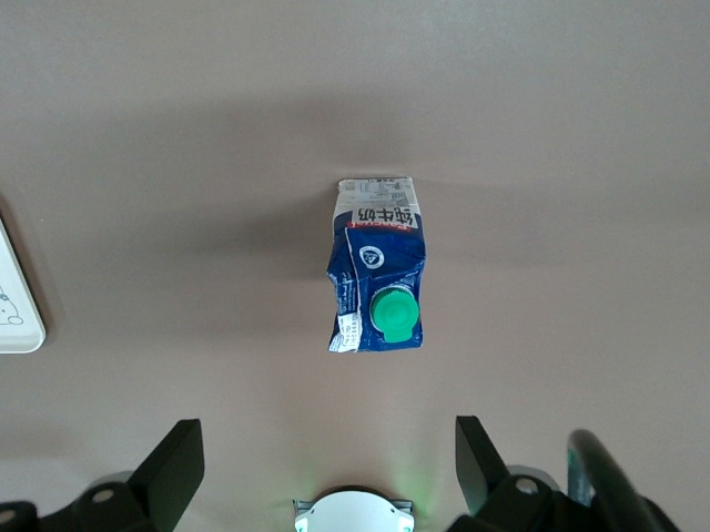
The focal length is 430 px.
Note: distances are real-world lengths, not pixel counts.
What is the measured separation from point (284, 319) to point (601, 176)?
0.383 meters

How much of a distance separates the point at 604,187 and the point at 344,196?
0.883ft

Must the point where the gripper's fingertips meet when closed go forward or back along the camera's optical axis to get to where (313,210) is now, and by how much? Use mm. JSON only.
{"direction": "forward", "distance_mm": 297}

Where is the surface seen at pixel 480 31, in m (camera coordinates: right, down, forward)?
(0.110, -0.212, 0.381)

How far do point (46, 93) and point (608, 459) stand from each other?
1.732 feet

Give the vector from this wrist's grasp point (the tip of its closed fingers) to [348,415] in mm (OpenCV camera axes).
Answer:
(-1, 142, 424)

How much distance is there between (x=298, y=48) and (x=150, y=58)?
0.463ft

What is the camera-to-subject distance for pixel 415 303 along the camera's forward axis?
11.10 inches

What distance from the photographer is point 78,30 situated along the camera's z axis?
1.282 ft

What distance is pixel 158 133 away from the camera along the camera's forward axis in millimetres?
430

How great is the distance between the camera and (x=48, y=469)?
2.155ft

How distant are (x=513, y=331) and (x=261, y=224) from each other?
32.4 centimetres

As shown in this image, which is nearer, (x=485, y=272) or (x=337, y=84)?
(x=337, y=84)

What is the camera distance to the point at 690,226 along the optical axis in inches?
17.90

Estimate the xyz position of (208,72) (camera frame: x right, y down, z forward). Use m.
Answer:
(-0.142, -0.185, 0.404)

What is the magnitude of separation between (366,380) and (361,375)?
1.1cm

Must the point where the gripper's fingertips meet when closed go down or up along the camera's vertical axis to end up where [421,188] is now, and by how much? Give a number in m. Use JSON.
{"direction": "up", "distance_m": 0.142}

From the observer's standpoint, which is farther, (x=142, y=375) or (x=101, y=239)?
(x=142, y=375)

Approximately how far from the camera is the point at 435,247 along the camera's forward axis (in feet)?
1.559

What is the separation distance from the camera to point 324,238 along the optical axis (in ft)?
1.558

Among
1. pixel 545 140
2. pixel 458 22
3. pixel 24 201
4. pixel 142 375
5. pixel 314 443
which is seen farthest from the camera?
pixel 314 443

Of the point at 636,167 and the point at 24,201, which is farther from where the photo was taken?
the point at 24,201

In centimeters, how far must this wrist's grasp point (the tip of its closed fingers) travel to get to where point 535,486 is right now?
8.3

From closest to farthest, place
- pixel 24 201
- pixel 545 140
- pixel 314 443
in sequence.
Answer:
pixel 545 140, pixel 24 201, pixel 314 443

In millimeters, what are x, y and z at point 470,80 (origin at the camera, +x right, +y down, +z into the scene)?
(106, -176, 400)

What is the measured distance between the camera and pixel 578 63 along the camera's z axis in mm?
390

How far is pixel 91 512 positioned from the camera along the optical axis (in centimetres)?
9.7
